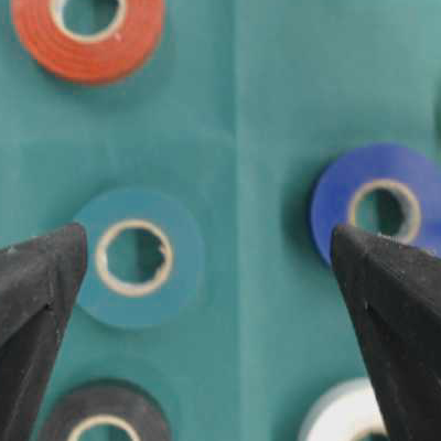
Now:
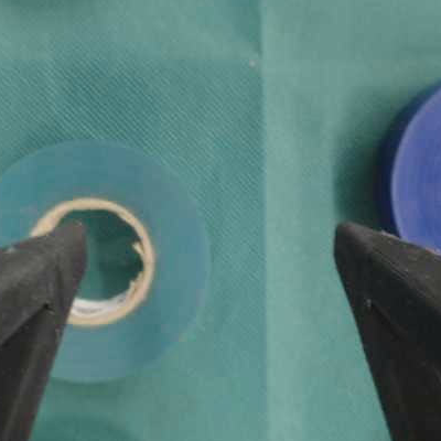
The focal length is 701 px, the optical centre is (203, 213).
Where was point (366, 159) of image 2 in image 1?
[300, 199]
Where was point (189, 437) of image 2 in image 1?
[191, 370]
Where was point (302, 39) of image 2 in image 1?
[260, 128]
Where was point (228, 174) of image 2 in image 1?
[216, 208]
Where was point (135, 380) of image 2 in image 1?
[158, 334]
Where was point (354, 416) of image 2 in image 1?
[294, 358]
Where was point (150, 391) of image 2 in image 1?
[168, 341]
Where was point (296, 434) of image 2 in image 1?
[258, 370]
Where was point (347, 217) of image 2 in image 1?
[289, 235]
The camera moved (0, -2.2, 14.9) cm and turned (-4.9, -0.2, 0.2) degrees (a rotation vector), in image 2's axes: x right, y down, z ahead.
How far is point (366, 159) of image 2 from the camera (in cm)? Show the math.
Match in image 1: (300, 199)
Lens distortion: small
With the camera's turn undone = (300, 199) rotated by (4.9, 0.2, -0.2) degrees = (303, 138)
Parallax in x = 303 − 366 = -63 px
Pixels from centre = 303 − 203 = 100 px
Depth = (focal length × move right − pixels from centre × move ahead) / parallax = (701 × 0 − 100 × 14.9) / (-63) = (0 − 1490) / (-63) = -1490 / (-63) = 23.7 cm
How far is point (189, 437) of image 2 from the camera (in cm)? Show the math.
Match in image 1: (191, 370)
Lens distortion: small
With the camera's turn undone = (191, 370) rotated by (4.9, 0.2, -0.2) degrees = (194, 308)
Parallax in y = 308 − 437 = -129 px
Pixels from centre = 308 − 213 = 95 px
Depth = (focal length × move down − pixels from centre × move ahead) / parallax = (701 × (-2.2) − 95 × 14.9) / (-129) = (-1542.2 − 1415.5) / (-129) = -2957.7 / (-129) = 22.9 cm
